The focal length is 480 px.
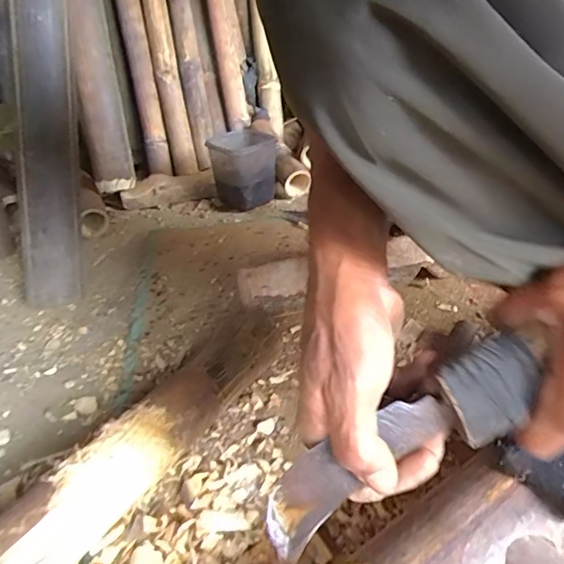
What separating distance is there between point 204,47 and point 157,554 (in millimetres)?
1019

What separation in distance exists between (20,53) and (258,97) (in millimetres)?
637

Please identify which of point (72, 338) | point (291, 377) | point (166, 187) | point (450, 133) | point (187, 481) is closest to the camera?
point (450, 133)

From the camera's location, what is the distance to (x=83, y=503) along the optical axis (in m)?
0.363

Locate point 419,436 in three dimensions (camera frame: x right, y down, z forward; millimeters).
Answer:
(79, 87, 280)

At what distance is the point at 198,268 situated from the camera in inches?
28.63

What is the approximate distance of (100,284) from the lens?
692 mm

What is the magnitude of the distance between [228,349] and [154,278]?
0.269 m

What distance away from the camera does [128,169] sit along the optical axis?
0.879m

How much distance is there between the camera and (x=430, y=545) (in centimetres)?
29.9

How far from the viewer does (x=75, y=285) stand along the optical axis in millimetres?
649

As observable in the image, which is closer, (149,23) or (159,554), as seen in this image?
(159,554)

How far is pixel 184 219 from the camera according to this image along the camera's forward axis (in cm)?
88.0

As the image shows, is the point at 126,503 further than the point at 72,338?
No

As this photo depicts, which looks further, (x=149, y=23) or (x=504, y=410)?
(x=149, y=23)

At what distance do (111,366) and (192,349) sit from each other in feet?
0.309

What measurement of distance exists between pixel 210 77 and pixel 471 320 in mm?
807

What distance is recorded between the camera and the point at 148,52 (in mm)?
1023

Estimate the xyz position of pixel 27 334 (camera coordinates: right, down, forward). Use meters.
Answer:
(-0.324, 0.065, 0.616)

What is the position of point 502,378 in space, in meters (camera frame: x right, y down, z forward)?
(0.118, 0.051, 0.260)

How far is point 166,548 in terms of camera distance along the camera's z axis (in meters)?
0.380

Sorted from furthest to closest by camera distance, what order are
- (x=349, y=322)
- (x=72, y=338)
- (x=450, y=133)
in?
(x=72, y=338) → (x=349, y=322) → (x=450, y=133)

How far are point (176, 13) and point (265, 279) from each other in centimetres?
76.8
